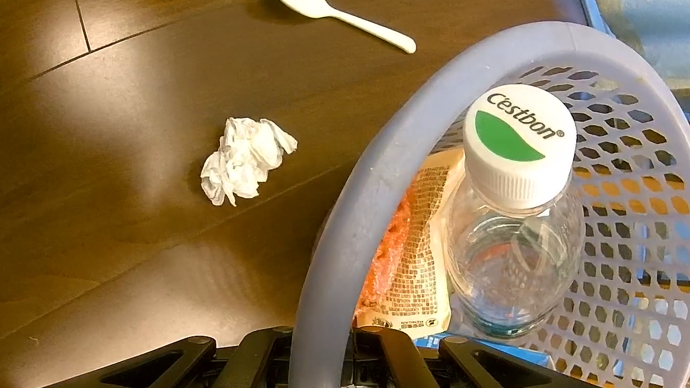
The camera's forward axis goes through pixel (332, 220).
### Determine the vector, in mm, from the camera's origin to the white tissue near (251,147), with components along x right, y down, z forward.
(-48, -47, 238)

